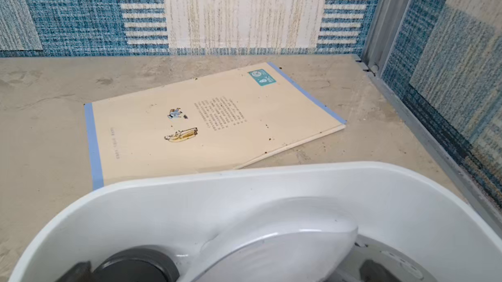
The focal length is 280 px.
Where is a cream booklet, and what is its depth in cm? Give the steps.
Position in the image: (217, 121)
Opposite edges: (89, 152), (316, 99)
Apparent span = sqrt((316 - 89)^2 + (152 - 99)^2) = 233 px
True span: about 27.1 cm
Depth = focal length * true span / apparent span = 280 * 27.1 / 233 = 32.6 cm
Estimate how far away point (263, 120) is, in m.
0.323
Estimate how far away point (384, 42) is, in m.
0.465
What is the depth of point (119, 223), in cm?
18.1
